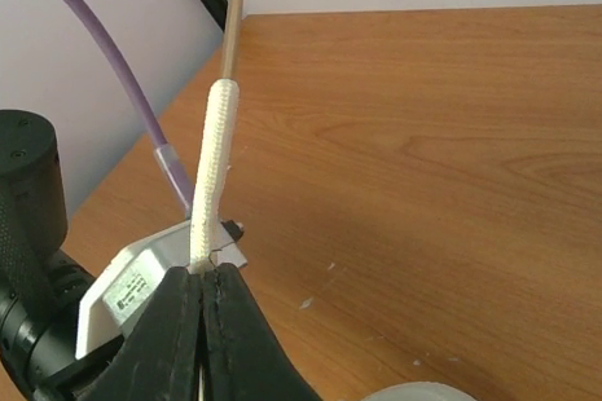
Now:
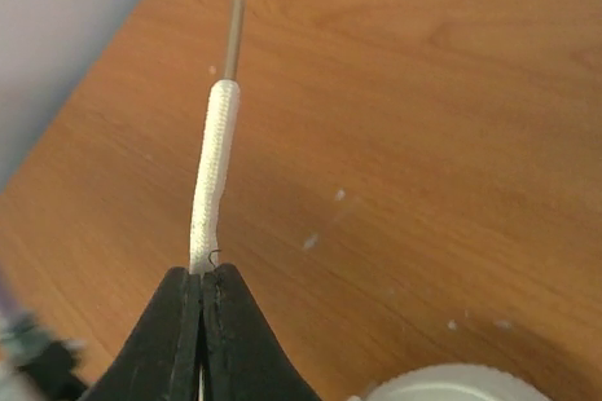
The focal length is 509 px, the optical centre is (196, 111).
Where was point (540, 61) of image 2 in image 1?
[480, 167]
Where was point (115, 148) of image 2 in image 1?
[140, 229]
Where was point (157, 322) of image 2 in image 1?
on the gripper
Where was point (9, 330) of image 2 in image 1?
moved
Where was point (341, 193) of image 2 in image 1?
[331, 264]
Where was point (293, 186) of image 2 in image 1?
[293, 260]
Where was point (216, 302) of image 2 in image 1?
on the gripper
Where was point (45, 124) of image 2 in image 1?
[71, 210]
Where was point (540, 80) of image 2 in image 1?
[480, 181]
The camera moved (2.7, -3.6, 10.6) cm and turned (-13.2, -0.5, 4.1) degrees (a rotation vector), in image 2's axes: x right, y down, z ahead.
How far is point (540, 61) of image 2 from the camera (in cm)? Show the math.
Same point in image 1: (480, 167)
Lens distortion: small
Without the rotation = (480, 167) rotated by (13.2, 0.5, -4.1) degrees = (487, 28)
Parallax in x = 487 - 540 = -53 px
Pixels from centre = 487 - 196 = 291 px
Depth = (focal length · move right - pixels from centre · move ahead) / parallax = (509 · 2.7 - 291 · 10.6) / (-53) = (1374.3 - 3084.6) / (-53) = -1710.3 / (-53) = 32.3 cm
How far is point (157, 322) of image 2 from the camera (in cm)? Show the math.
Same point in image 1: it moves with the camera, so can't triangulate
Depth ≈ 6.8 cm
